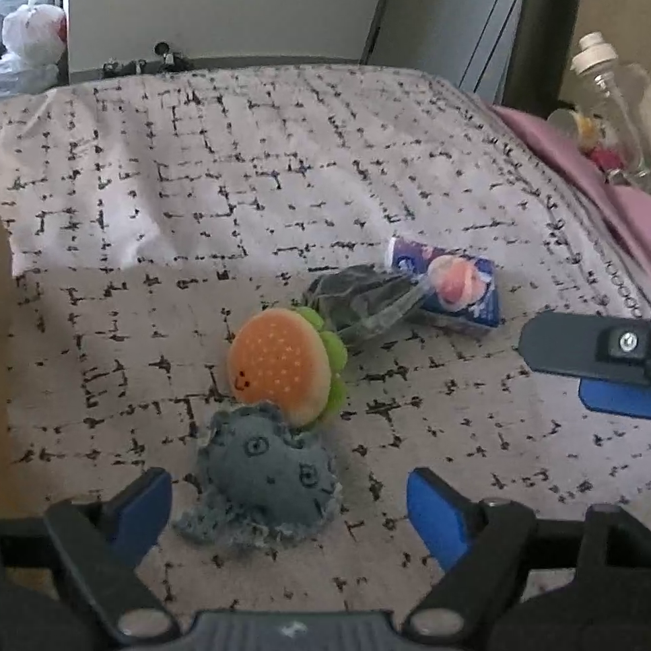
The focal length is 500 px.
> Not the length, the width: how wide is the burger plush near (281, 367), in cm? Leave out the unit. If it isn't there, say "none".
5.5
> Give the pixel coordinates of the bed. If it isn't there, say "none".
(231, 178)
> Estimate the camera's range to the denim toy near (264, 468). (Unit: cm) Leave out the unit. If it isn't there, say "none".
20.1
